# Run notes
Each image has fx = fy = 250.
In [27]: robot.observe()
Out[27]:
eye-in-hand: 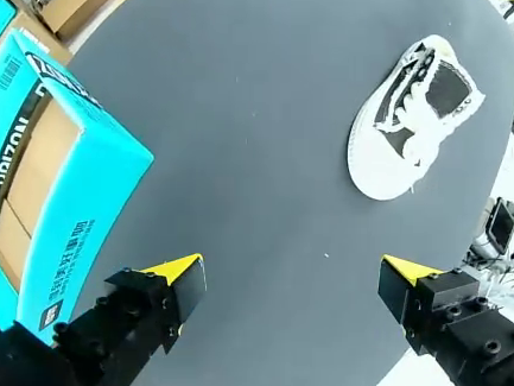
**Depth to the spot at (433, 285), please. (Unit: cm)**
~6.3 centimeters

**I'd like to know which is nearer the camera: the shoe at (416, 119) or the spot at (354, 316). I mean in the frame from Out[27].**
The shoe at (416, 119)

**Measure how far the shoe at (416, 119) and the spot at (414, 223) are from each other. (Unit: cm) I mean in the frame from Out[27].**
~15.3 centimeters

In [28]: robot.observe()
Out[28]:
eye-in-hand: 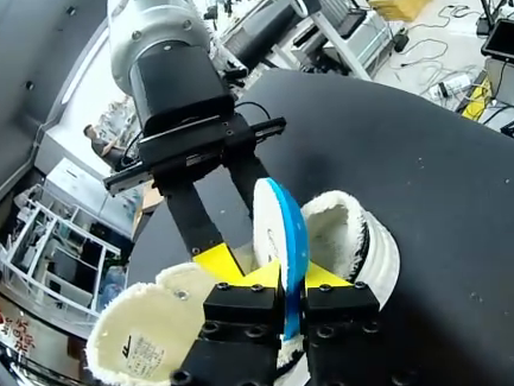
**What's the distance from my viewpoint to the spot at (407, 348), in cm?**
~10.6 centimeters

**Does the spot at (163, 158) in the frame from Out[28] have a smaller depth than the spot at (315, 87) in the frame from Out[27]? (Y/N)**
Y

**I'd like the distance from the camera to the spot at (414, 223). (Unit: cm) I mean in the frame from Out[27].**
~29.1 centimeters

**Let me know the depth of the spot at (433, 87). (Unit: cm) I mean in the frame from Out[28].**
~96.6 centimeters

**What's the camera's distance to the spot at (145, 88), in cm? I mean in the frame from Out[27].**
~27.5 centimeters

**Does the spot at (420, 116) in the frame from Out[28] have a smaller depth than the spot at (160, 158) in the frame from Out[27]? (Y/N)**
Y

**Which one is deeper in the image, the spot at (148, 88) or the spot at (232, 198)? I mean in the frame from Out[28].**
The spot at (232, 198)

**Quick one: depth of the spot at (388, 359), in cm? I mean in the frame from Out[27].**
~29.6 centimeters

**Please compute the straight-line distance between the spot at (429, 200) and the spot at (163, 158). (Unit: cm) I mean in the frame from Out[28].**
~17.2 centimeters

